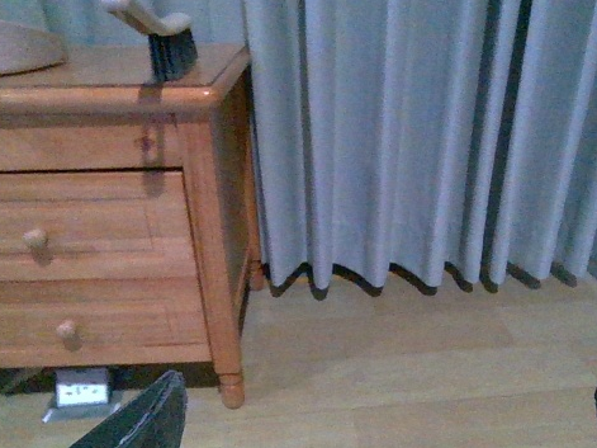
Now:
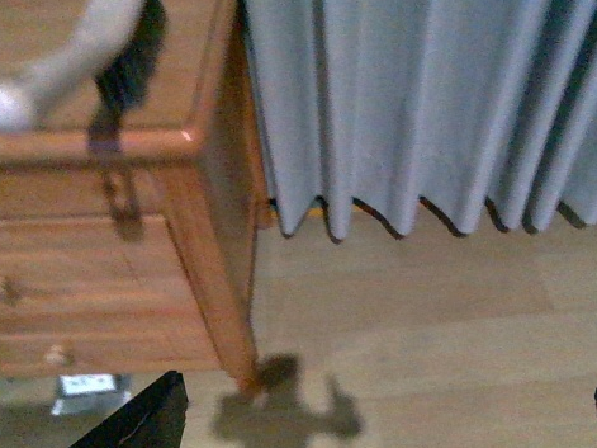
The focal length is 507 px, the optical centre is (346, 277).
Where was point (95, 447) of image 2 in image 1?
on the gripper
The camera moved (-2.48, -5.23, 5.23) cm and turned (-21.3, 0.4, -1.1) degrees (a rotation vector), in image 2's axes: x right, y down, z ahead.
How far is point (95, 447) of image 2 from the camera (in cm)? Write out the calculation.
Same point in image 1: it moves with the camera, so can't triangulate
Depth by eye ≈ 7.7 cm
